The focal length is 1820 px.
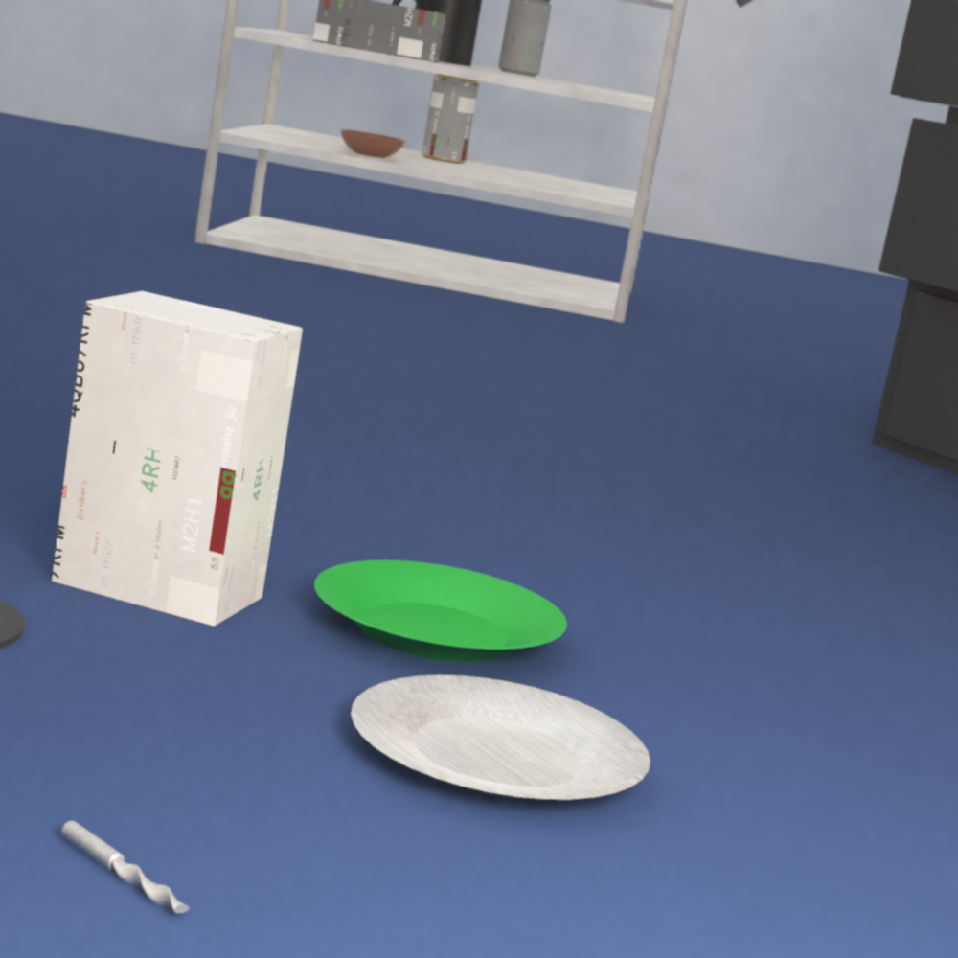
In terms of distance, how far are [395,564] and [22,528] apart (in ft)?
0.770

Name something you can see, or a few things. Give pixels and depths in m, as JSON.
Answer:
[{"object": "plate", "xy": [500, 737], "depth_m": 0.932}]

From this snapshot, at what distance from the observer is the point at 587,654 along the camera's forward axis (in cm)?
109.4

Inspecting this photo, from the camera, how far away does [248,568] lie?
1.058 metres

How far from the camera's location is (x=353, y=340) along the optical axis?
6.496 feet

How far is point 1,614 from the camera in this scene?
38.53 inches

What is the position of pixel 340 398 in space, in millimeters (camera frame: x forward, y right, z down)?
(1681, -128, -75)

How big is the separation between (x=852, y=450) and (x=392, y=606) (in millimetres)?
877

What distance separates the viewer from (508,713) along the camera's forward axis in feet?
3.143

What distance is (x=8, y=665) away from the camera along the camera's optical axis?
92.2cm

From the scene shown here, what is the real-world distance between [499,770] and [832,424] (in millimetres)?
1175

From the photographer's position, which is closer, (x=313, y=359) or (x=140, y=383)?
(x=140, y=383)

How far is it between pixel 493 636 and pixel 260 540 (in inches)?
5.88

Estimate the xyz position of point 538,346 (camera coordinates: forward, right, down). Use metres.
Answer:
(2.153, 0.071, -0.157)

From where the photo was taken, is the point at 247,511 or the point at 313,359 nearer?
the point at 247,511

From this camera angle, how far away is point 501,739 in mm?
929

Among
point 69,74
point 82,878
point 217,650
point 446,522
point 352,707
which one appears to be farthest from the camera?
point 69,74

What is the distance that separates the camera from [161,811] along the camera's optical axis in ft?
2.597
